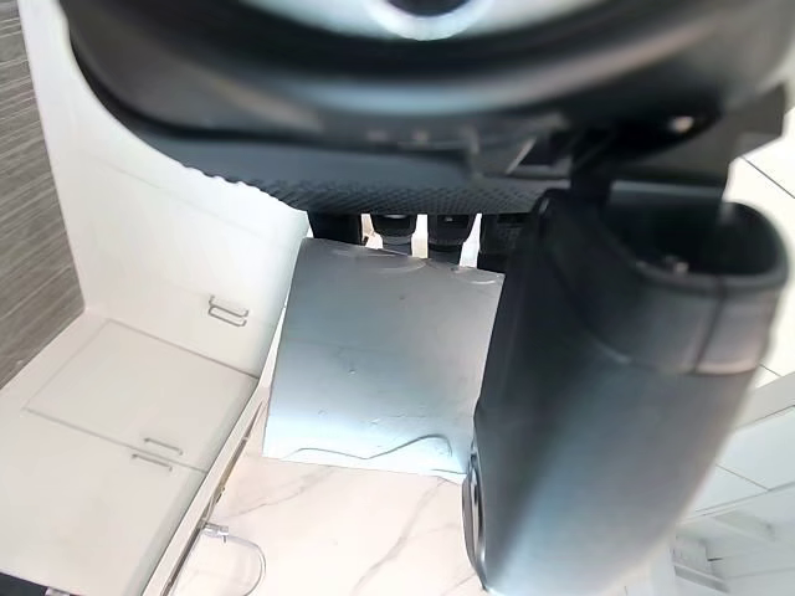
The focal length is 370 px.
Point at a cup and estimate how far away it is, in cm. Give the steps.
Pixel: (380, 361)
Endpoints: (360, 467), (401, 256)
Apparent span = √((401 - 360)² + (467 - 256)²) = 215 px
Real span ≈ 6.2 cm
Distance = focal length × real span / apparent span = 370 × 6.2 / 215 = 10.7 cm
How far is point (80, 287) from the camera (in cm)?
140.3
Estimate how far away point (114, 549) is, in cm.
107.4
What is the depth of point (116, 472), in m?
1.169
